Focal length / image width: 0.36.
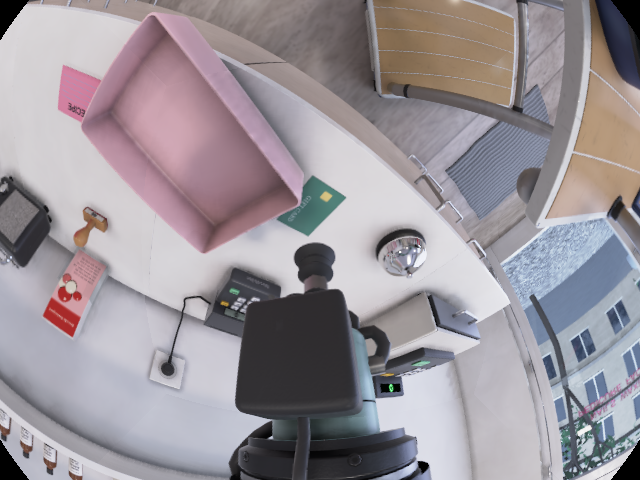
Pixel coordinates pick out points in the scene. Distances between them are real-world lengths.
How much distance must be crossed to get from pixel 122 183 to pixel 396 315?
0.589 meters

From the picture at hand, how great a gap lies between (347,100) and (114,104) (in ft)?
3.180

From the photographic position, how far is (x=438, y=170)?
116.2cm

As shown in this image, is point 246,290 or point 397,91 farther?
point 397,91

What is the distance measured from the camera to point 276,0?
557 mm

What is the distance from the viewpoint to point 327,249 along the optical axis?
0.422 feet

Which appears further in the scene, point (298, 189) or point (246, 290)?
point (246, 290)

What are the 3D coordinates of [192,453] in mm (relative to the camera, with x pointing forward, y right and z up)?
(312, -310, -519)

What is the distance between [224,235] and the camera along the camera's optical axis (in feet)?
0.887

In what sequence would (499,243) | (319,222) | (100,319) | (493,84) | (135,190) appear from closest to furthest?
1. (135,190)
2. (319,222)
3. (100,319)
4. (493,84)
5. (499,243)

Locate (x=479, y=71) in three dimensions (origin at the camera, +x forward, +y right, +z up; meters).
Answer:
(0.629, 0.705, 0.745)

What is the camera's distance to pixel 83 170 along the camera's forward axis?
219 millimetres

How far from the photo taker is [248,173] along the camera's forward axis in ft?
0.838

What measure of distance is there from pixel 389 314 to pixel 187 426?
1.909 feet

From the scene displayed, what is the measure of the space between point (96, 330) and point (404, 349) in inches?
29.95

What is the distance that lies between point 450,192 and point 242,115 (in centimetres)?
143.4

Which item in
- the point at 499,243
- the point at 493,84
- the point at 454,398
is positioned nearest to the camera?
the point at 493,84

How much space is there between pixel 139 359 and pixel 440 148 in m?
1.534

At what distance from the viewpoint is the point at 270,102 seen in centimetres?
20.1

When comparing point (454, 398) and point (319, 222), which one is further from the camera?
point (454, 398)

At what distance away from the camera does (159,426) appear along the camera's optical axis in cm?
31.1

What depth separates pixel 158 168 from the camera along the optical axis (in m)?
0.237

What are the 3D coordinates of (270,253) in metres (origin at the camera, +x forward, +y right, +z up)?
(0.361, -0.080, -0.022)
